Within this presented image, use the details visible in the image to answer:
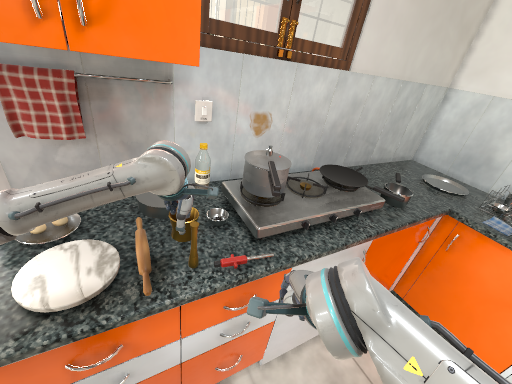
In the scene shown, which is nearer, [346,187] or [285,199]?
[285,199]

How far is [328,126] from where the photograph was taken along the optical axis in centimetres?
145.1

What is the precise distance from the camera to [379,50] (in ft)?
4.405

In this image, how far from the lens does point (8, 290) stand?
2.022ft

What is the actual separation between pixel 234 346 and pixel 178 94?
1.080m

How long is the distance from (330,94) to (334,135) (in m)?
0.272

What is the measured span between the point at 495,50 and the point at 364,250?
5.528 feet

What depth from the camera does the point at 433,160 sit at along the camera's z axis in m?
1.990

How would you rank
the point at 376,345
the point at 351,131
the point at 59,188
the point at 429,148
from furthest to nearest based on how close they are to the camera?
the point at 429,148 → the point at 351,131 → the point at 59,188 → the point at 376,345

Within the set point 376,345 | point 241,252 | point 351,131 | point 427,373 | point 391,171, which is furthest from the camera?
point 391,171

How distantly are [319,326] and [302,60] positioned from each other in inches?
48.47

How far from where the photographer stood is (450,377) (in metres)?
0.160

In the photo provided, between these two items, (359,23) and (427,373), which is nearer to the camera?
(427,373)

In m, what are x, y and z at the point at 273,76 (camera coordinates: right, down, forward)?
(0.082, -0.539, 1.121)

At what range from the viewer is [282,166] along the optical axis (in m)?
0.912

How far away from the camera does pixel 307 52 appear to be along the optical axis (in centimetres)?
115.8

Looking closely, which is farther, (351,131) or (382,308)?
(351,131)

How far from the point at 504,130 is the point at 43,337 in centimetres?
249.6

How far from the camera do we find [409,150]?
203.7 cm

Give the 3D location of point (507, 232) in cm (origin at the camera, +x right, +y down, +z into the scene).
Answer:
(131.3, 21.1, 125.5)

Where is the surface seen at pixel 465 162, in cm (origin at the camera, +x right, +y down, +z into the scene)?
(157.5, -22.2, 180.7)

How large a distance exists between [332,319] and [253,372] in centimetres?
139.6

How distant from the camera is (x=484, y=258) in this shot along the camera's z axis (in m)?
1.310
